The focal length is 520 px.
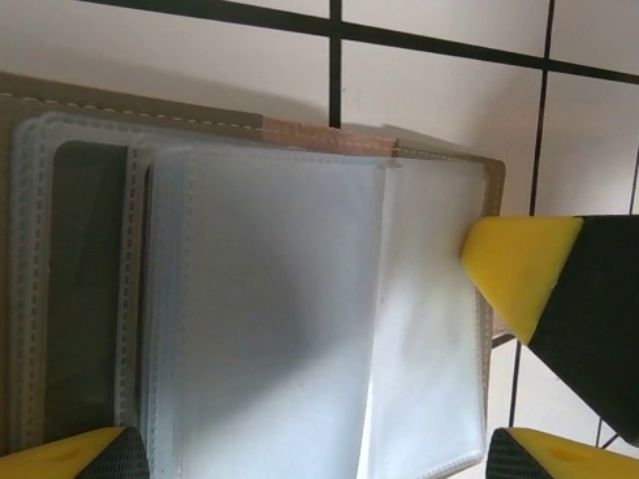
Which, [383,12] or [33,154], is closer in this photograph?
[33,154]

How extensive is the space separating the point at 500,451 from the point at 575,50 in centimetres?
16.6

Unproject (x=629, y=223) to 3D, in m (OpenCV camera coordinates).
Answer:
(0.072, -0.004, 0.121)

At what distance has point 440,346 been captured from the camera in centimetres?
15.8

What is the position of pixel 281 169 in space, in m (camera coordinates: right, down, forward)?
(-0.007, -0.013, 0.095)

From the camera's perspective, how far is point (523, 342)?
13.4 centimetres

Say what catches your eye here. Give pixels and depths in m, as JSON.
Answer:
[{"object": "dark panel", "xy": [83, 287], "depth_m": 0.086}]

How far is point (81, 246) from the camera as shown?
85 mm

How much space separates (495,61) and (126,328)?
136 millimetres

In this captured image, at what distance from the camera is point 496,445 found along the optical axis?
0.290 ft

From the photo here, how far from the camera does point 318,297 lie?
106 millimetres

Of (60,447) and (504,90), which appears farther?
(504,90)

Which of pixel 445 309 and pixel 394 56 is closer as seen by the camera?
pixel 394 56

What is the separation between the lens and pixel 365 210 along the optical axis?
11.1 centimetres

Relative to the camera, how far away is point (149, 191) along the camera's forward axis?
0.286 feet

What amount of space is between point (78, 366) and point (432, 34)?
12.0 cm

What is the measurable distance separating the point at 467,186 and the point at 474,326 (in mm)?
46

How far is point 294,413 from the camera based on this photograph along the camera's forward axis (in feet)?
0.351
